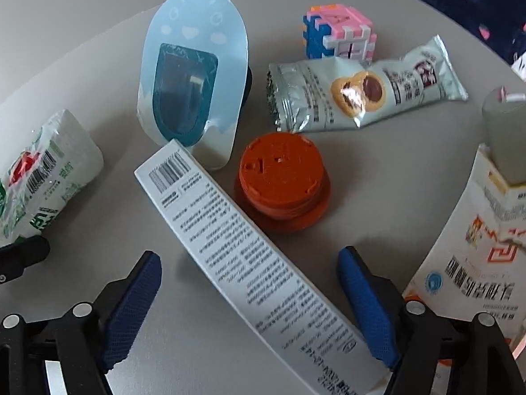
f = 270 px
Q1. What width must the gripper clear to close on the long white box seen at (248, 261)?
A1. 2.7 centimetres

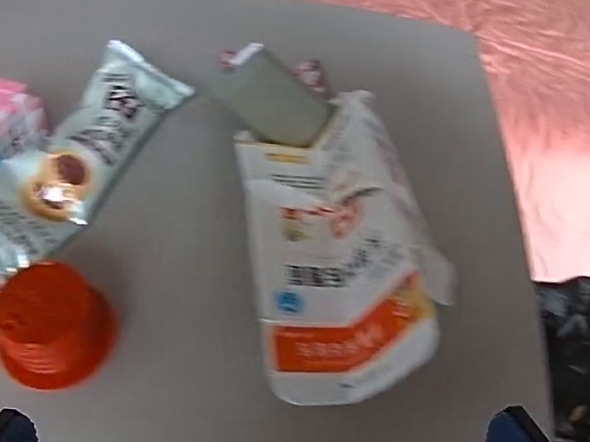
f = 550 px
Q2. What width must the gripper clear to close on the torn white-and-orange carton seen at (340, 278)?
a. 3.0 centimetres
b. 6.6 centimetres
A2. b

